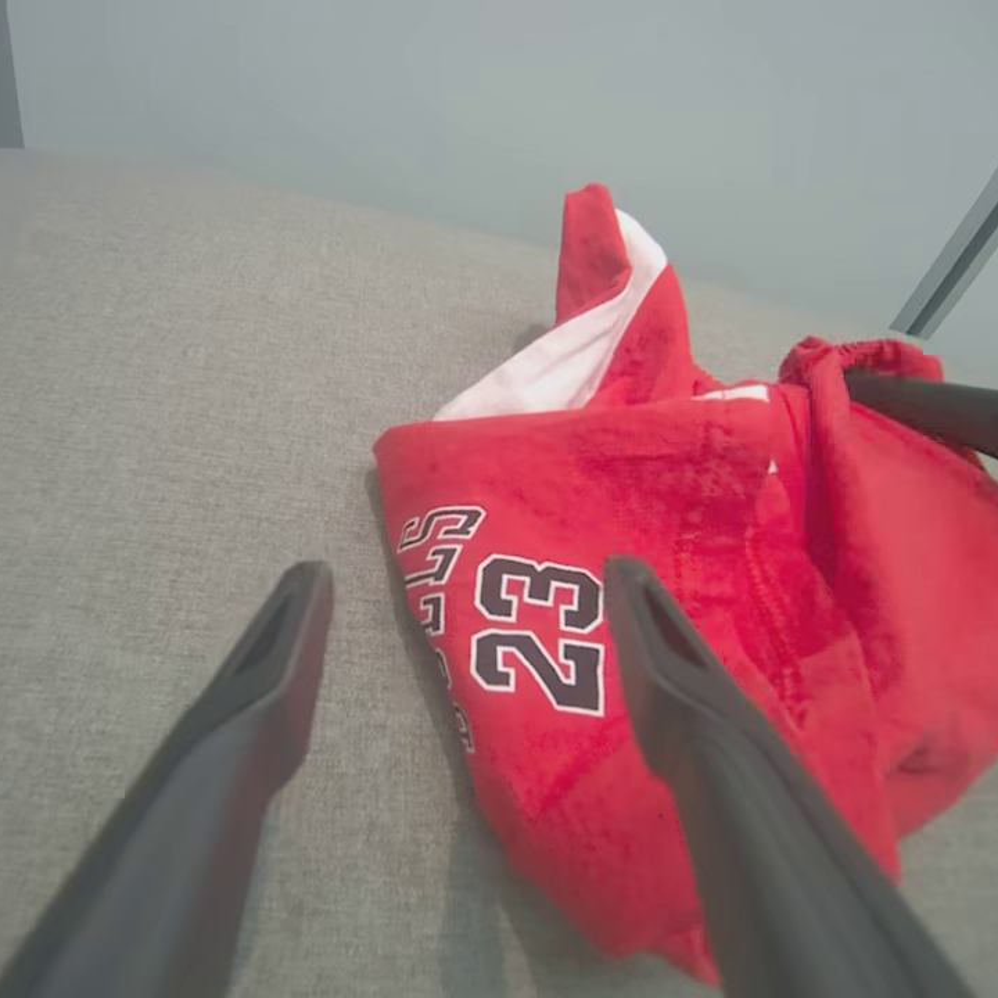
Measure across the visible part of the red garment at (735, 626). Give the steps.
Real span ~ 16.2 cm
Endpoints: (462, 396), (947, 806)
Apparent span = sqrt((947 - 462)**2 + (806 - 396)**2) = 635 px
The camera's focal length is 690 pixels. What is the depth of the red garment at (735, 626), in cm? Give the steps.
Depth = focal length * real span / apparent span = 690 * 16.2 / 635 = 17.6 cm
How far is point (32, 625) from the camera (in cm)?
15.7
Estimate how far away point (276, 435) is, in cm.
21.8
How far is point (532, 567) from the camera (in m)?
0.17
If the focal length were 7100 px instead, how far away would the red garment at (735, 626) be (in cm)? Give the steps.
Depth = focal length * real span / apparent span = 7100 * 16.2 / 635 = 181.1 cm
